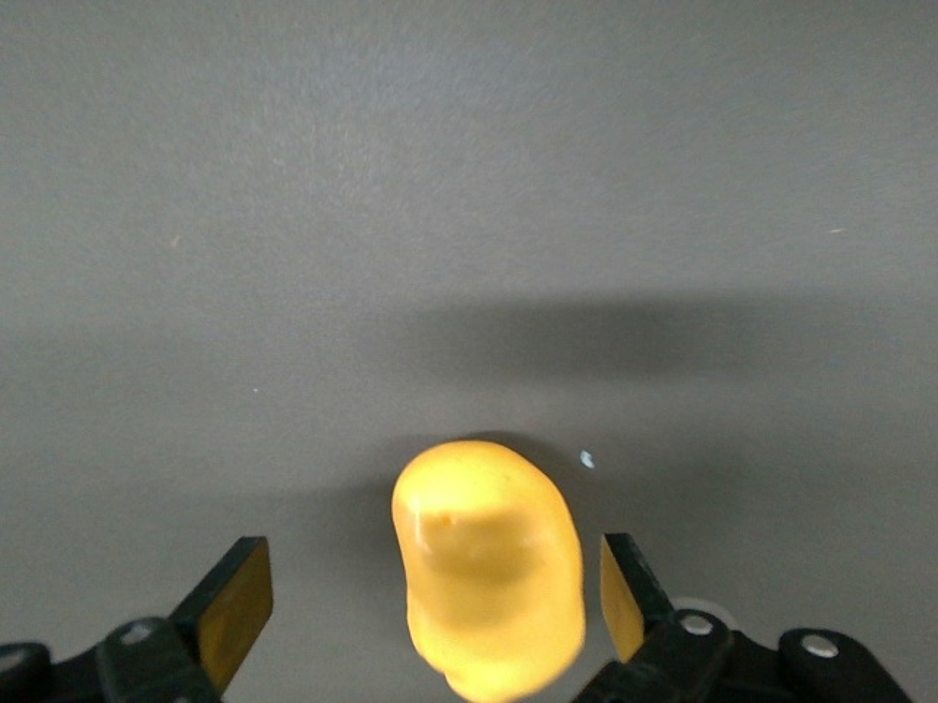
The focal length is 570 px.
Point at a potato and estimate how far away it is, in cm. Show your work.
Position in the image: (488, 571)
Edges: (407, 582), (582, 557)
Size in the image = √((582 − 407)² + (582 − 557)²) = 177 px
Physical size ≈ 5.9 cm
Depth = focal length × physical size ÷ size in the image = 570 × 5.9 ÷ 177 = 19.0 cm
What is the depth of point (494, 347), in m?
0.208
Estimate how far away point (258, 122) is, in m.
0.196
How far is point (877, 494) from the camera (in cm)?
21.1
